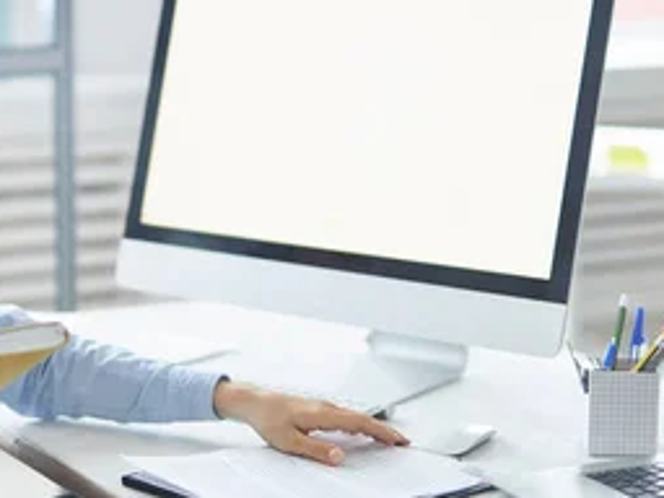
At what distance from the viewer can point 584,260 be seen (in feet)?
14.0

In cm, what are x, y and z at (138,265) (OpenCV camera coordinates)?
(-22, 2, 202)

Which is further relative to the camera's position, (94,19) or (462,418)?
(94,19)

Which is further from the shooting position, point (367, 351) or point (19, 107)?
point (19, 107)

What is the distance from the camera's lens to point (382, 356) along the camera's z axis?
198 centimetres

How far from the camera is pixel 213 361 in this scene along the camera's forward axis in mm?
2008

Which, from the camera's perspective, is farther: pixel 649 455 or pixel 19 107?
pixel 19 107

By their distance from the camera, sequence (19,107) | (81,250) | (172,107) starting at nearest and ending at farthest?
1. (172,107)
2. (19,107)
3. (81,250)

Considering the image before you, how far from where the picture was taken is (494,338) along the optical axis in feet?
5.85

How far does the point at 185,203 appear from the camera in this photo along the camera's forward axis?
6.54ft

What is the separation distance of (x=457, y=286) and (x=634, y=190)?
193 centimetres

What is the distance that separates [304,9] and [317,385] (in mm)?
398

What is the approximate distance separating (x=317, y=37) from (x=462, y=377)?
392mm

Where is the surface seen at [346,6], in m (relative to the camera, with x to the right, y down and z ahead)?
(0.02, -0.25, 1.89)

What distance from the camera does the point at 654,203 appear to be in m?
3.83

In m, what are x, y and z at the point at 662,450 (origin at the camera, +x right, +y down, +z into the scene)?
(0.30, 0.18, 1.68)

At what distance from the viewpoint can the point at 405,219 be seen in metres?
1.85

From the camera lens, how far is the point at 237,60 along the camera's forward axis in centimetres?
196

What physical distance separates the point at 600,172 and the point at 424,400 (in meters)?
1.69

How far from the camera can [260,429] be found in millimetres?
1686

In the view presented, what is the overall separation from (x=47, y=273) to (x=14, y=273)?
0.20 ft

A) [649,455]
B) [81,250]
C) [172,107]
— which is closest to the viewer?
[649,455]

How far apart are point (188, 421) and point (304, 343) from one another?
351 mm
